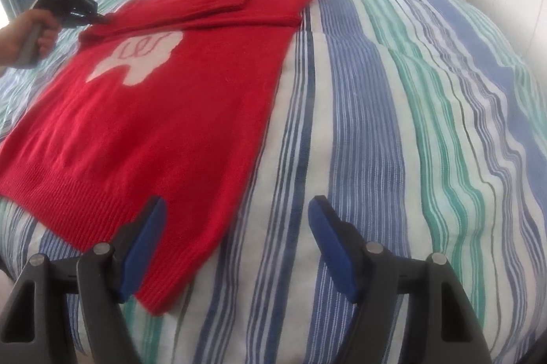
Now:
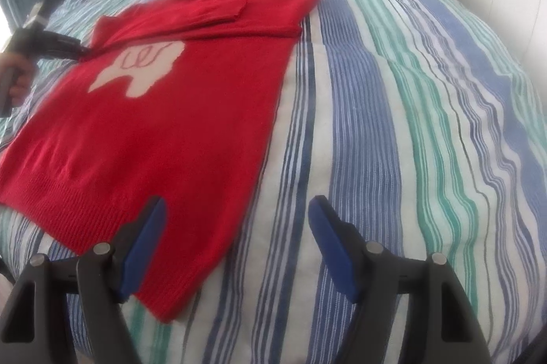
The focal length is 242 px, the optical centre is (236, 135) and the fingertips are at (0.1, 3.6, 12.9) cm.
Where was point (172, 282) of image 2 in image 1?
[164, 272]
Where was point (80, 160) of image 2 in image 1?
[75, 148]
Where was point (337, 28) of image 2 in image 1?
[337, 18]
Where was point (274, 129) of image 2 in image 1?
[272, 114]
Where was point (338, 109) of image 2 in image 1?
[339, 95]
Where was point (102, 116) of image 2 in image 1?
[98, 105]
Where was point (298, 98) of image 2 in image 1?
[297, 84]
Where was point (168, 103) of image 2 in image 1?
[165, 89]
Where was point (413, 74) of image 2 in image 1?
[415, 62]
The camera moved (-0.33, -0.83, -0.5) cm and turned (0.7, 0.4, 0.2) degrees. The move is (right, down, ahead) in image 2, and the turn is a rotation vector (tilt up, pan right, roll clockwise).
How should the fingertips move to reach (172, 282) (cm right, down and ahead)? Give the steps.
Same point in image 1: (164, 272)
Lens distortion: large, but it mostly cancels out here
Without the rotation = (164, 272) rotated by (-0.7, -0.4, -0.2) degrees = (162, 276)
Parallax in x = 162 - 172 = -10 px
Pixels from centre = 162 - 236 = -74 px
Depth = (focal length * move right - pixels from centre * move ahead) / parallax = (242 * (-0.33) - (-74) * (-0.5)) / (-10) = (-79.86 - 37) / (-10) = -116.86 / (-10) = 11.7 cm
Right of the camera ~ -3.7 cm
Down from the camera ~ 8.5 cm
From the fingertips = (right, down, depth) - fingertips = (-3.7, 8.5, 11.7) - (0.1, 3.6, 12.9) = (-3.8, 4.9, -1.2) cm
Between the fingers? no
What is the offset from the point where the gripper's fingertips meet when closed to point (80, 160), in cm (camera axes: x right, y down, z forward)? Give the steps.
Same point in image 1: (75, 148)
Lens distortion: too large to triangulate
Estimated depth ~ 18.2 cm
Right of the camera ~ -13.8 cm
Down from the camera ~ 2.2 cm
From the fingertips = (right, down, depth) - fingertips = (-13.8, 2.2, 18.2) - (0.1, 3.6, 12.9) = (-13.9, -1.4, 5.3) cm
Between the fingers? no
